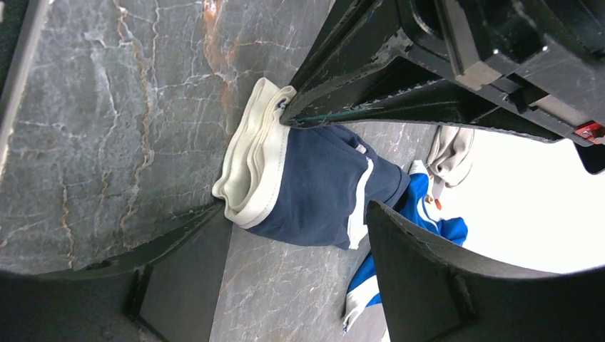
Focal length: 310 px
Question: Gripper fingertips to the navy cloth seen at column 305, row 221, straight line: at most 2 cm? Yes or no?
Answer: No

Question: For reaching the fabric seen at column 364, row 288, does the navy cloth seen at column 305, row 221 go up or down in the picture?
Answer: Down

Question: Is the end effector offset to the left relative to the fabric seen at column 364, row 288? Yes or no?
Answer: Yes

Question: When the navy cloth seen at column 305, row 221 is the comparison point, does the fabric seen at column 364, row 288 sit closer to the camera or farther from it?
Answer: Farther

